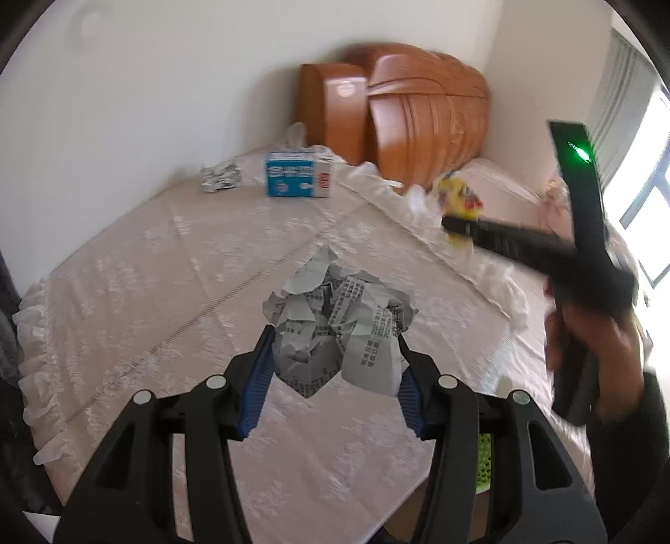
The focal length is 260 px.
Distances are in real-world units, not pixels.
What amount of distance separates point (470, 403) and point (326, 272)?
0.233 feet

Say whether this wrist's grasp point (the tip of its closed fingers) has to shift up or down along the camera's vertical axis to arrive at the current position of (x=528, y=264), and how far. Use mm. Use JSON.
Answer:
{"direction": "up", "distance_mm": 39}

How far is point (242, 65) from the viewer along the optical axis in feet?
1.13

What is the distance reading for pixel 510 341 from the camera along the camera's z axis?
0.30 meters

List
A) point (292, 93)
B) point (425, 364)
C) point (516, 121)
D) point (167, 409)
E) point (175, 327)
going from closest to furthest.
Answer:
point (167, 409) < point (425, 364) < point (175, 327) < point (292, 93) < point (516, 121)

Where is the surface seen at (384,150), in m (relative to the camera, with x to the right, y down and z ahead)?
(0.137, -0.309, 0.592)

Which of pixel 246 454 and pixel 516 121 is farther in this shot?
pixel 516 121

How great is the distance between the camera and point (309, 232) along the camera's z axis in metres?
0.36

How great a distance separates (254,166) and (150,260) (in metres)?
0.27

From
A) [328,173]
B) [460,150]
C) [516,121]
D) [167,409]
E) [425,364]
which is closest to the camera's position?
[167,409]

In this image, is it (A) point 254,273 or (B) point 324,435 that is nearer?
(B) point 324,435

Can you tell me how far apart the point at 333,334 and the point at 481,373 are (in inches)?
10.64

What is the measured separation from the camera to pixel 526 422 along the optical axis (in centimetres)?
5.0

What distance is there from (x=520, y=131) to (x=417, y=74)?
3.906 feet

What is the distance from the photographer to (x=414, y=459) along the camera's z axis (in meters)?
0.20

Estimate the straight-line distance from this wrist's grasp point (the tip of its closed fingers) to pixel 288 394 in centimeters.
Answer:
13.8

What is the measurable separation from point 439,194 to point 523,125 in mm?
1687

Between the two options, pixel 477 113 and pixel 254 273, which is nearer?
pixel 254 273

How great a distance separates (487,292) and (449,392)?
0.32 m

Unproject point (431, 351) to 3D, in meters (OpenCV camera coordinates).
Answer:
(0.117, 0.091, 0.273)

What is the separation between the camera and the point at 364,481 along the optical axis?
18.4 centimetres

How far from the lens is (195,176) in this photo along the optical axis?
433mm

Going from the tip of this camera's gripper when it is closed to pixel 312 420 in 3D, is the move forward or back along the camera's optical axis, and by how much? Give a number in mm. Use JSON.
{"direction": "forward", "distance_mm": 88}

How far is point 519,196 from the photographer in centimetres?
117.8

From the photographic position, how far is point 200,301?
0.914 feet

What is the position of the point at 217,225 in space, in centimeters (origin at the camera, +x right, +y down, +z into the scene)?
(-16.8, -7.1, 35.3)

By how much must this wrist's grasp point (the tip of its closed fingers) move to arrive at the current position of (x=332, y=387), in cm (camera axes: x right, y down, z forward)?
(0.2, 8.0, 11.0)
